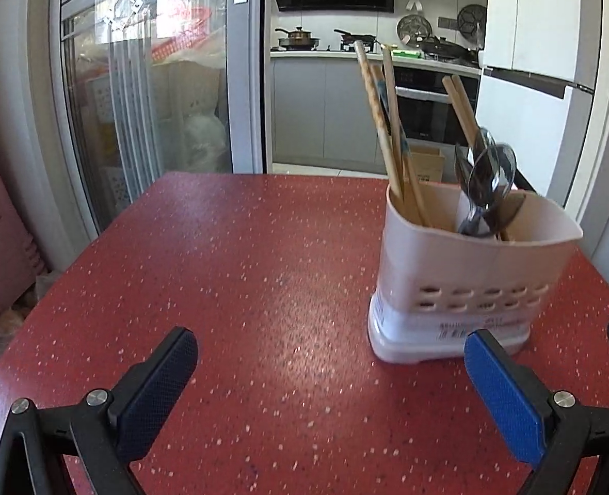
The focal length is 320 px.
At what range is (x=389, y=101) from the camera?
0.215 meters

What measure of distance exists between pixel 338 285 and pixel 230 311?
4.53 inches

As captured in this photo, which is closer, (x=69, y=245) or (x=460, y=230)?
(x=460, y=230)

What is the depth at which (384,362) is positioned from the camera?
25.2 centimetres

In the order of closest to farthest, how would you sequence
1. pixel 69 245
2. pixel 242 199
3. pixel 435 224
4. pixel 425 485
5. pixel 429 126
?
pixel 425 485, pixel 435 224, pixel 242 199, pixel 69 245, pixel 429 126

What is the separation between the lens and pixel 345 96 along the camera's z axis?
180.5 centimetres

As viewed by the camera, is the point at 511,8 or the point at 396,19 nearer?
the point at 511,8

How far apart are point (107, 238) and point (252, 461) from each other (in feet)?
1.261

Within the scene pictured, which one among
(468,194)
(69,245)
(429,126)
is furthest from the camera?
(429,126)

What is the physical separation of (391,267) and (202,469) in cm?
19.7

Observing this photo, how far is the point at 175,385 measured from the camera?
0.298ft

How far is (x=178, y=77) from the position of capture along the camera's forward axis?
643 mm

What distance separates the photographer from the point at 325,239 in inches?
16.13

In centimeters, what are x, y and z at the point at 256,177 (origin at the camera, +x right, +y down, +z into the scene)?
(-9.2, -13.3, 59.5)

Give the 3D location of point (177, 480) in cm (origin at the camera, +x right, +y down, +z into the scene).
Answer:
(-9.1, 16.1, 16.5)

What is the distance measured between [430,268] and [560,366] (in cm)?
19.6

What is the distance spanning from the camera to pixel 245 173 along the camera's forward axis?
2.002 feet

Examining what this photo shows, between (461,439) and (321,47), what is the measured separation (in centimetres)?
234.9

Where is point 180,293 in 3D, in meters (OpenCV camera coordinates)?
(-0.134, 0.050, 0.324)

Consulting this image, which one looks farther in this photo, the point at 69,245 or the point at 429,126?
the point at 429,126

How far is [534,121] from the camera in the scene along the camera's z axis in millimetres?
604

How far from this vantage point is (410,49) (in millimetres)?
1877

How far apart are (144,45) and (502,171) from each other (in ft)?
2.463
